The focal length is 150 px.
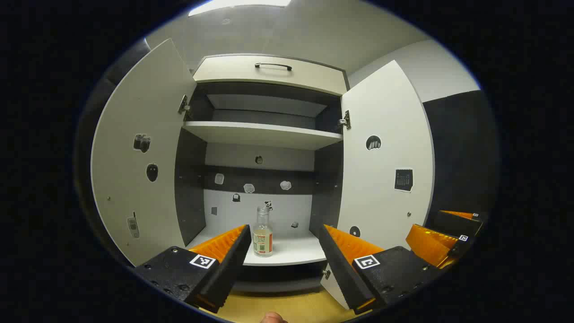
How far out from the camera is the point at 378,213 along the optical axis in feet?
0.783

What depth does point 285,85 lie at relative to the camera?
15.23 inches

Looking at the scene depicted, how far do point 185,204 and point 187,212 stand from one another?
0.033 m

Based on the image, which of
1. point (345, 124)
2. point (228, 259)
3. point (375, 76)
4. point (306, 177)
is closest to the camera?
point (228, 259)

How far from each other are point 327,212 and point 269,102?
52.6 cm

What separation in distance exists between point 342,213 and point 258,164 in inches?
15.79

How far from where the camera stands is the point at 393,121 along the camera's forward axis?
8.58 inches

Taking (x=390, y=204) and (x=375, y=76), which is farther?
(x=375, y=76)

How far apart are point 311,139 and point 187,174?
0.436 meters

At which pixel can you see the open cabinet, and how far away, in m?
[264,76], 0.359 m

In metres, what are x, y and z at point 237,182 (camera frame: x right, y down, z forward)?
(-0.212, 0.089, 0.581)

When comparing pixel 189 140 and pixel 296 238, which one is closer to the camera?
pixel 189 140

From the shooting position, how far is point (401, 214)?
0.181 metres

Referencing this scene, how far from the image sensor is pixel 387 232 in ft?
0.650

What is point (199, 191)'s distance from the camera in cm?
49.6

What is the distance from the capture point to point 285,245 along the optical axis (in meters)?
0.465

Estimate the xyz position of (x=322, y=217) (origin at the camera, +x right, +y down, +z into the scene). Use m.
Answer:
(0.135, 0.234, 0.507)

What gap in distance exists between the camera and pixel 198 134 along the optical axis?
42.2 cm
